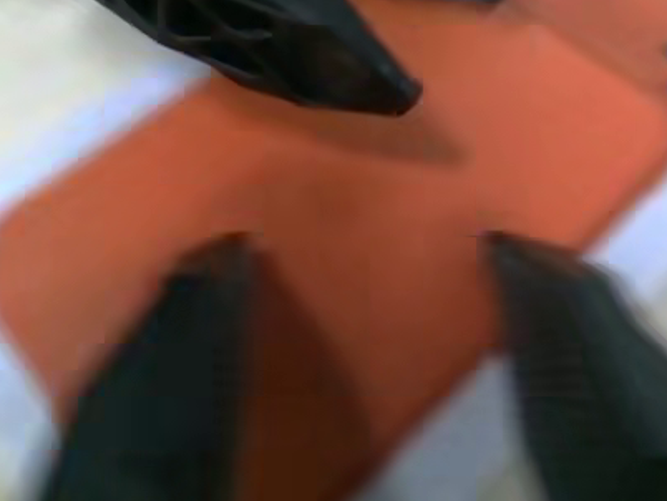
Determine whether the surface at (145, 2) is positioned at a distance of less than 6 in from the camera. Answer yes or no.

yes

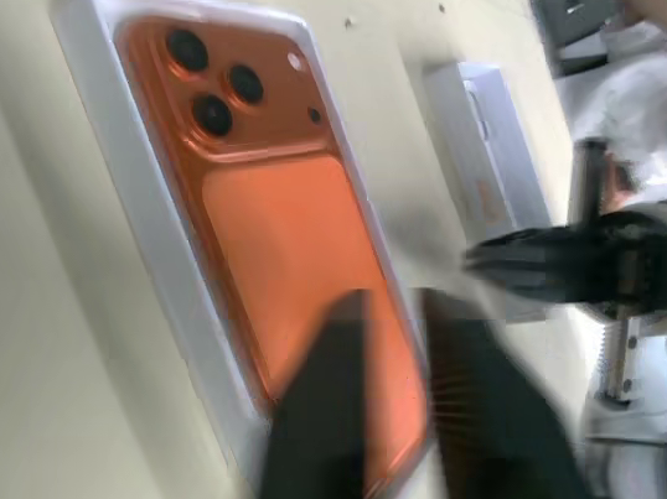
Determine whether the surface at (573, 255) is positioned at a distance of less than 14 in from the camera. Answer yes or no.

yes

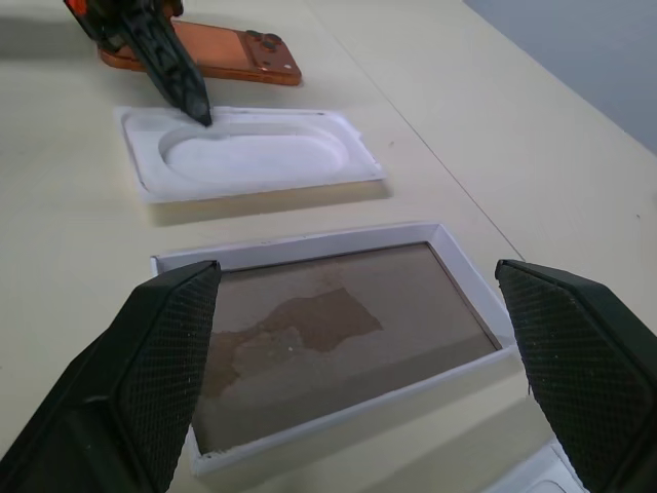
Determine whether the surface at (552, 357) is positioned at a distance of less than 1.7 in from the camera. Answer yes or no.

no

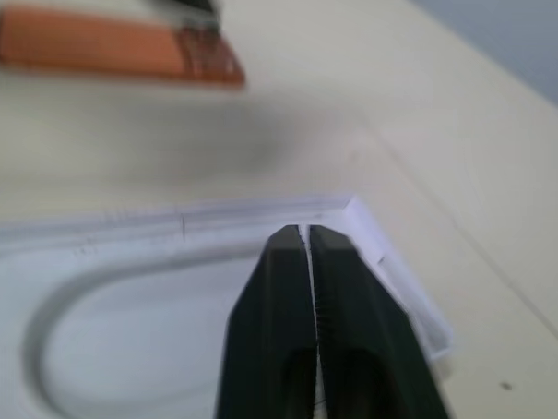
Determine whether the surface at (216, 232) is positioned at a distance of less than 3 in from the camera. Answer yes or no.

no

